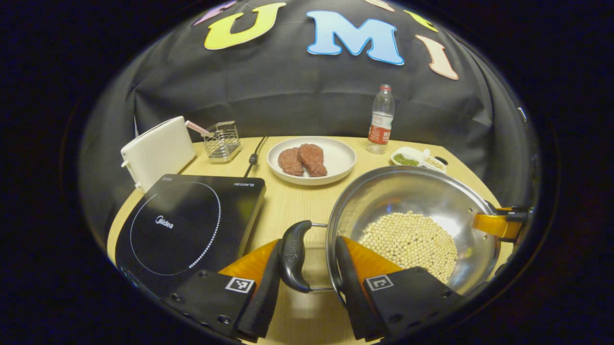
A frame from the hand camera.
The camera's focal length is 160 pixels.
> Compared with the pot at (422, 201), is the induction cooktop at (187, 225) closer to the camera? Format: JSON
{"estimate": true}
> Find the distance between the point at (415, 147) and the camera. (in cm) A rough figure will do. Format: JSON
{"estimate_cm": 46}
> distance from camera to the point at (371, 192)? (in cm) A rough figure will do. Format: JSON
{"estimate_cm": 21}
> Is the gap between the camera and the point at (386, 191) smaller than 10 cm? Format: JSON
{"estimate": false}
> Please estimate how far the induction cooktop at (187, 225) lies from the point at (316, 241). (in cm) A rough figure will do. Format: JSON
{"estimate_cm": 19}
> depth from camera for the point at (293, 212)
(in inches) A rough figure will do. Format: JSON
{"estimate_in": 10}
